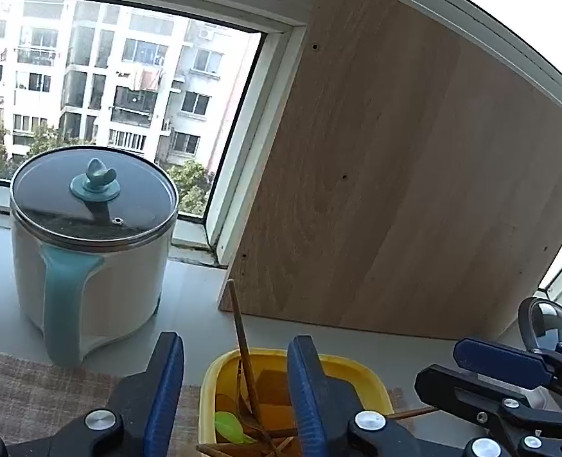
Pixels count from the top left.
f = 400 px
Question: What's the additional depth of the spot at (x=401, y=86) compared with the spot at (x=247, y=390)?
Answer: 4.5 in

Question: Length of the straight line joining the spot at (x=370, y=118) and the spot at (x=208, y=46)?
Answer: 8.2 in

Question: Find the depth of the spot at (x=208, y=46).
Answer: 17.1 in

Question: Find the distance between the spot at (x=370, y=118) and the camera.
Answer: 16.0 in

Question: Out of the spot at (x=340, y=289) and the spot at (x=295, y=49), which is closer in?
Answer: the spot at (x=295, y=49)

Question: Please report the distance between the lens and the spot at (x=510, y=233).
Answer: 20.8 in

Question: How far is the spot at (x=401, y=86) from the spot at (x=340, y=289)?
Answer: 10.3 in

